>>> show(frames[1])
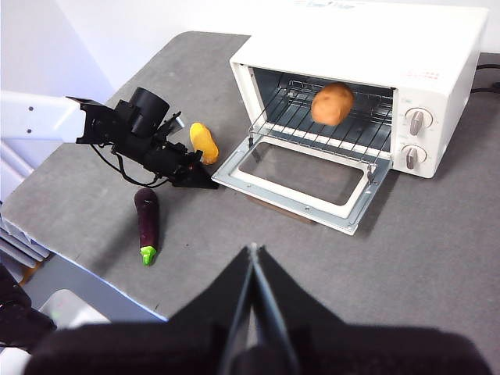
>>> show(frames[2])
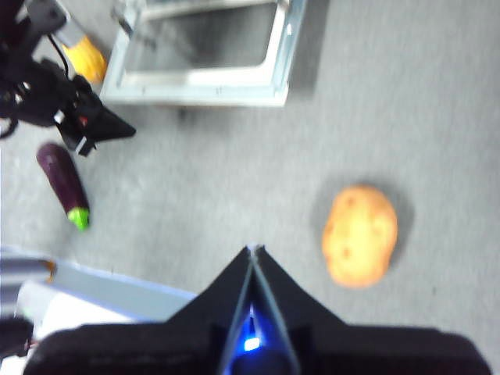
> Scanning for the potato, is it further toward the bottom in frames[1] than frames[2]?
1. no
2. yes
1.
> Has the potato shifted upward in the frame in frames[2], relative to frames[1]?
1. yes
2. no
2.
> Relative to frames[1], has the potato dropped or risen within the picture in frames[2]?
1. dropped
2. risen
1.
